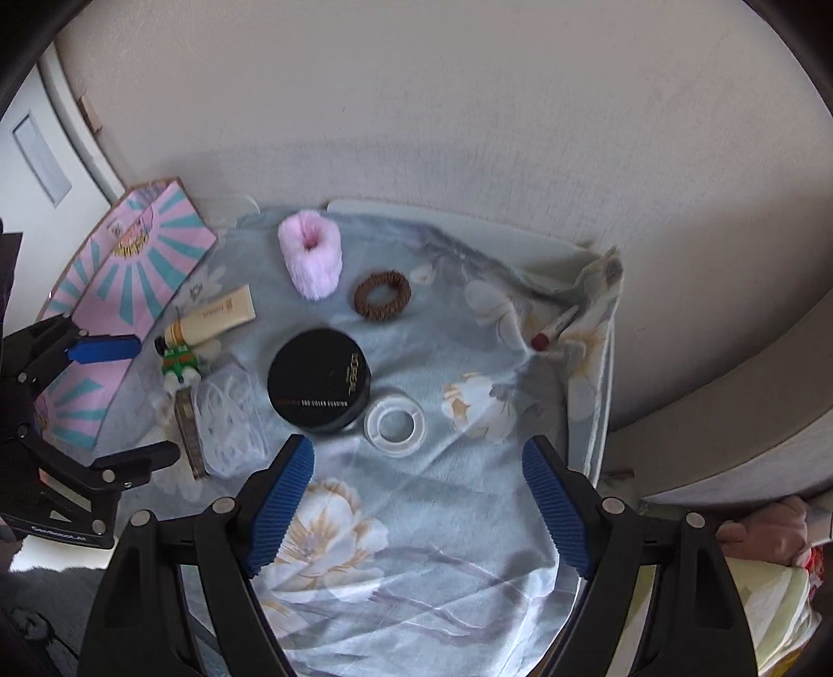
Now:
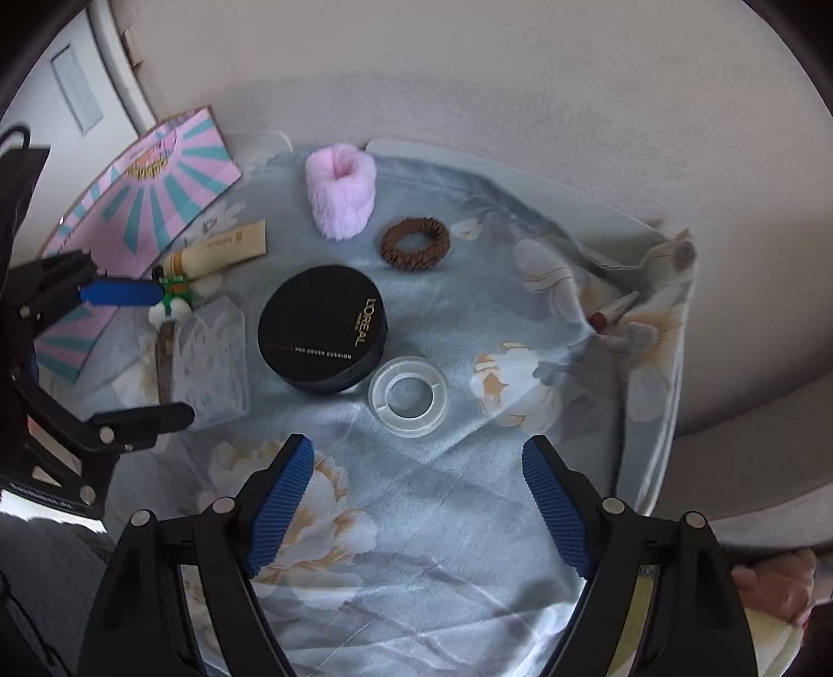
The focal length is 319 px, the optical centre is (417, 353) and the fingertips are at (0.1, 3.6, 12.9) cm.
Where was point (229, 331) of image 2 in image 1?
[239, 391]
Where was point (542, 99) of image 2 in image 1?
[476, 153]
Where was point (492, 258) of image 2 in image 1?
[447, 300]
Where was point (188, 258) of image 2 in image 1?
[186, 327]
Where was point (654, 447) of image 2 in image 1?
[590, 440]
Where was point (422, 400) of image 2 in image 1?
[406, 427]
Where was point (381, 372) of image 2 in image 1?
[371, 410]
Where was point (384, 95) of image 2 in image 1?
[337, 160]
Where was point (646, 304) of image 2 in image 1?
[580, 321]
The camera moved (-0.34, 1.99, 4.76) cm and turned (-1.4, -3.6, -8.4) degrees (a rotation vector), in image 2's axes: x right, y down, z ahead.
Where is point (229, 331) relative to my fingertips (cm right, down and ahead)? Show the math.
Same point in image 1: (239, 391)
Lens distortion: noticeable, but triangulation still works here
Corrected for the turn = (239, 391) rotated by (1.4, 3.6, 8.4) degrees = (262, 358)
Shift in x = 262 - 229 = 33 px
Pixels from centre = 262 - 417 = -155 px
Depth = (focal length · move right - pixels from centre · move ahead) / shift = (319 · (-0.34) - (-155) · 4.76) / 33 = (-108.46 - (-737.8)) / 33 = 629.34 / 33 = 19.1 cm
Right of the camera ≈ -12.8 cm
Down from the camera ≈ -1.5 cm
Offset = (right, down, depth) - fingertips = (-12.8, -1.5, 19.1) - (0.1, 3.6, 12.9) = (-12.9, -5.1, 6.2) cm
Is that point where the fingertips would close? no
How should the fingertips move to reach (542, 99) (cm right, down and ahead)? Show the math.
Same point in image 1: (476, 153)
Lens distortion: too large to triangulate
Estimated depth ≈ 13.9 cm
Right of the camera ≈ 7.8 cm
Down from the camera ≈ -15.8 cm
Offset = (right, down, depth) - fingertips = (7.8, -15.8, 13.9) - (0.1, 3.6, 12.9) = (7.7, -19.4, 1.0) cm
Is that point where the fingertips would close? no
